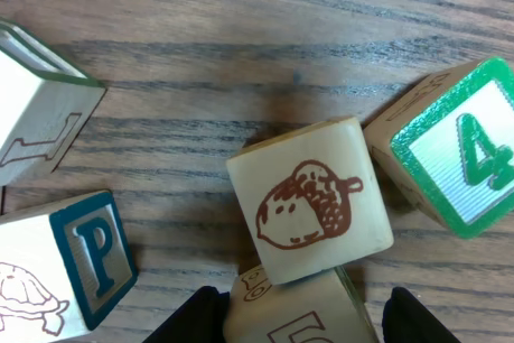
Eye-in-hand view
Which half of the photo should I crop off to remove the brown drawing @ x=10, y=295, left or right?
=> Left
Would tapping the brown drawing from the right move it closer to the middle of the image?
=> No
